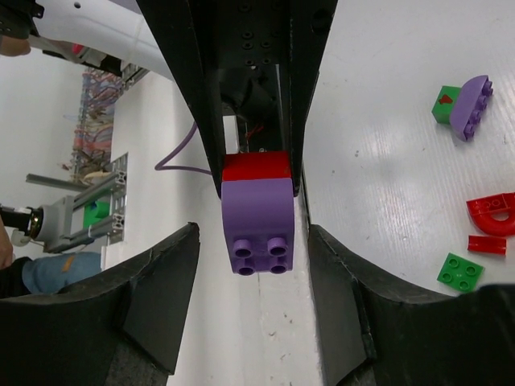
Prompt: Scanning this photo from bottom to top, which of the purple dome or the green four-stud brick at (460, 273) do you reach last?
Response: the purple dome

Prompt: If the purple brick at (257, 229) and the red arch swapped places, on which side of the red arch would the purple brick at (257, 229) then be in the image, right or left?
Response: right

Prompt: If I nudge the purple dome horizontally to decrease its separation from the gripper, does it move left or right?
Response: left

Prompt: With image rows numbered from the top starting at zero, is the row number of the green block at (442, 105) smaller than that of the green four-stud brick at (460, 273)?
Response: yes

Prompt: Suppose the arm on whichever side of the frame is closer handles the purple dome. Is that the left-side arm?
Response: no

Prompt: After turning the printed photo 180 degrees, which side of the green block at (442, 105) is the purple brick at (257, 229) on, left or right?
Response: right

